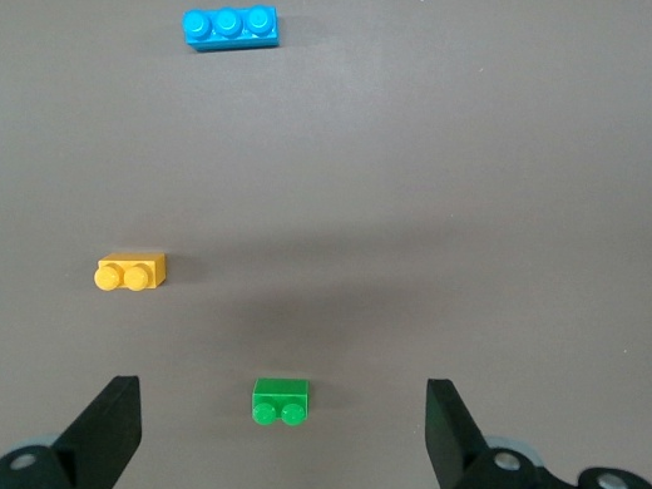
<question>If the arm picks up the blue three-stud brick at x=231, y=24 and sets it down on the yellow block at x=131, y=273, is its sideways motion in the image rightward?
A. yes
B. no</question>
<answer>B</answer>
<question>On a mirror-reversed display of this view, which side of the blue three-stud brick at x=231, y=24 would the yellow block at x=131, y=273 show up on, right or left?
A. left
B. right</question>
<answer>B</answer>
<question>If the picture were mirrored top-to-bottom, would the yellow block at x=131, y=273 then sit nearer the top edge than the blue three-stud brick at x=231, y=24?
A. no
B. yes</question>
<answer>B</answer>
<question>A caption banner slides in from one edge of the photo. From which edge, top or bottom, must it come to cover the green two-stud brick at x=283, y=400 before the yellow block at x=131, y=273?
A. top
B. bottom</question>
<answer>B</answer>
